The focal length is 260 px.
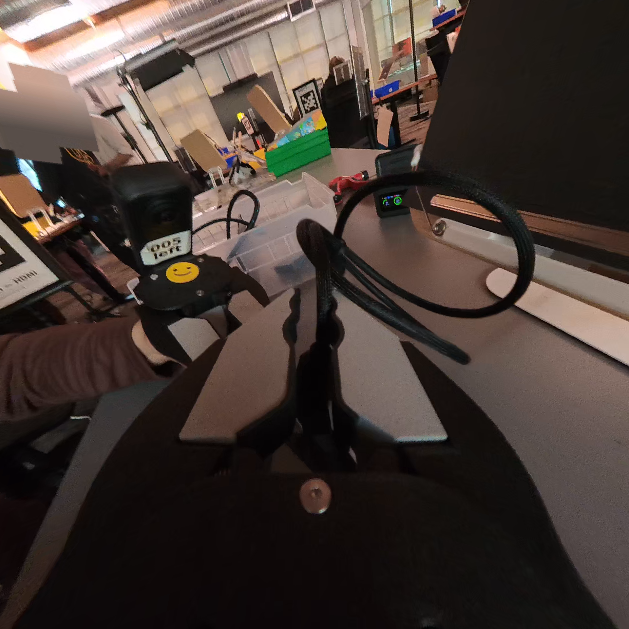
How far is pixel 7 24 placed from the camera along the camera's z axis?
9.430 feet

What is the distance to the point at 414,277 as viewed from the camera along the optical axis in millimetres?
313

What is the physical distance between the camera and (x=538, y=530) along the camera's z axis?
0.049 m

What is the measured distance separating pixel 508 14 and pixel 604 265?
16.6 centimetres

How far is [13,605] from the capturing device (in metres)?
0.184

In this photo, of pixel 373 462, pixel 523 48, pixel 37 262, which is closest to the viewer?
pixel 373 462

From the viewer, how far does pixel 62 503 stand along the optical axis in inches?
9.22

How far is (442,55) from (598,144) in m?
2.636

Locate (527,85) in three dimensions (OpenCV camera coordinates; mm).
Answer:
(121, -130, 149)

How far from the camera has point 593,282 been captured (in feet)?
0.385

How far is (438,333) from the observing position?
0.240 meters

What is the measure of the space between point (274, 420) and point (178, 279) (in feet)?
0.623

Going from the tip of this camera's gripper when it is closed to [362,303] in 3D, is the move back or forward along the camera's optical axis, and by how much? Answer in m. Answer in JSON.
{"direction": "back", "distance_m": 0.027}

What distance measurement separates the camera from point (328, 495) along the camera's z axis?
0.166ft

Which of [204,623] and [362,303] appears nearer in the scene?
[204,623]

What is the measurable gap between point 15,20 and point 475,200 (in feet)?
17.566

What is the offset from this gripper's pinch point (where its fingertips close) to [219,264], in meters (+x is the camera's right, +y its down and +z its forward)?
(-0.085, -0.031, 0.085)

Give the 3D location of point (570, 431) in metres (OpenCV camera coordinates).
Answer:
(0.152, 0.069, 0.156)

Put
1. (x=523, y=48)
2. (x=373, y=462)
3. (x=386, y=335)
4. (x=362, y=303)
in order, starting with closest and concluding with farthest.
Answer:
(x=373, y=462), (x=386, y=335), (x=362, y=303), (x=523, y=48)

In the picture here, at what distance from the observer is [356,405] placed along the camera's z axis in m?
0.072

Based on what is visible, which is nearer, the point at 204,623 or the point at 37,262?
the point at 204,623

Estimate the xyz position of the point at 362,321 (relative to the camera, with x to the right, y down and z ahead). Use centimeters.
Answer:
(1.9, 0.3, 10.5)

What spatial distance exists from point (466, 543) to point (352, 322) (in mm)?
72

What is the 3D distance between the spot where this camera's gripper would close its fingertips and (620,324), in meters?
0.224

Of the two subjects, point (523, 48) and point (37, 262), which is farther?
point (37, 262)

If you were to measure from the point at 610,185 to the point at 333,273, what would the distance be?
12.9 centimetres

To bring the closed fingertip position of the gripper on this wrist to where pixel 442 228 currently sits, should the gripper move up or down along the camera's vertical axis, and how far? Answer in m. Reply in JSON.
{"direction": "up", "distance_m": 0.051}
